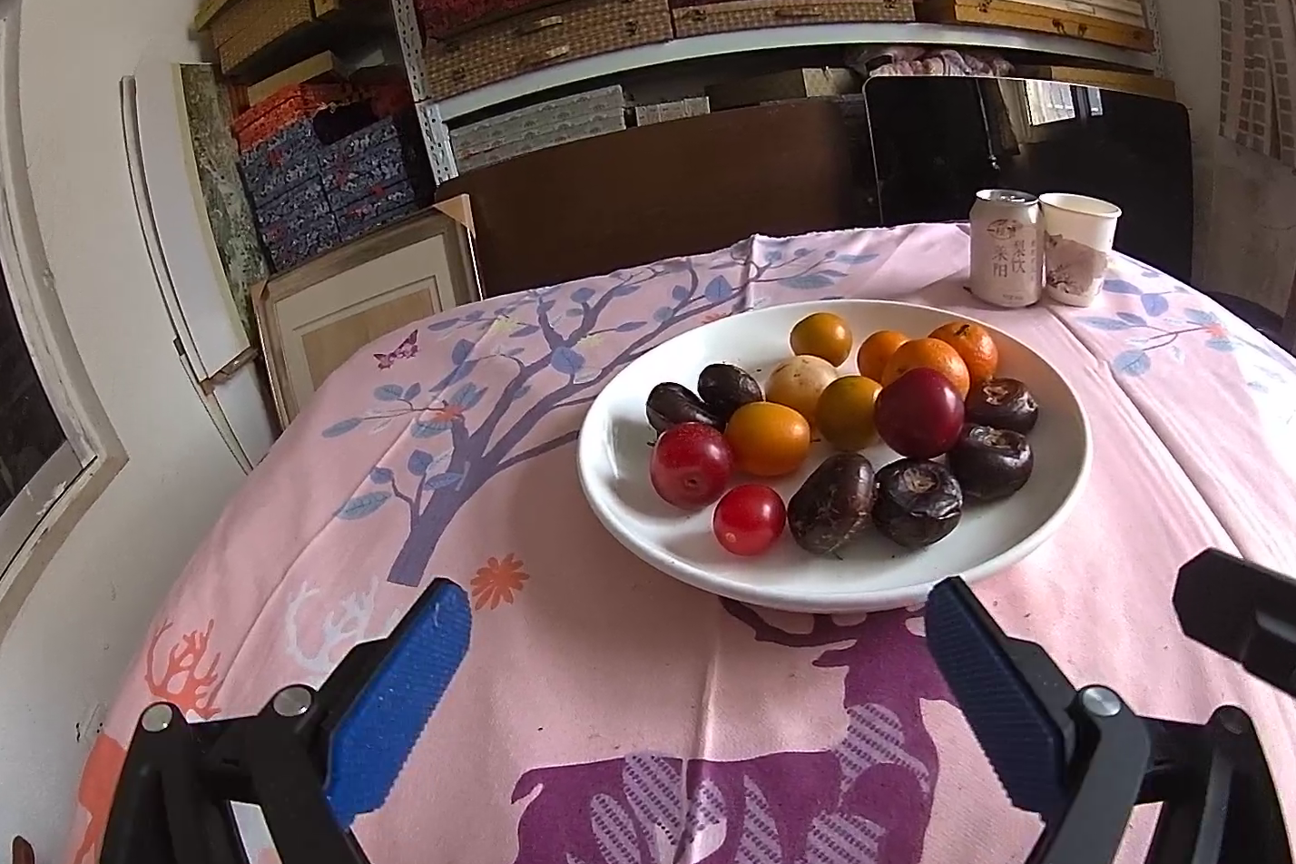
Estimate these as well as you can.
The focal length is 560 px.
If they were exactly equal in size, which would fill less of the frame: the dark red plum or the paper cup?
the paper cup
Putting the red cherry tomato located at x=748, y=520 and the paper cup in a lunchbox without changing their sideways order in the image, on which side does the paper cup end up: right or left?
right
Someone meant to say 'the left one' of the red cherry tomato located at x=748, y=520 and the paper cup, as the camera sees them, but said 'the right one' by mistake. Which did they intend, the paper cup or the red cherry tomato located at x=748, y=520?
the red cherry tomato
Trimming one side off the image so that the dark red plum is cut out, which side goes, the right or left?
right
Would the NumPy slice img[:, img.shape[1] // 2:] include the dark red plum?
yes
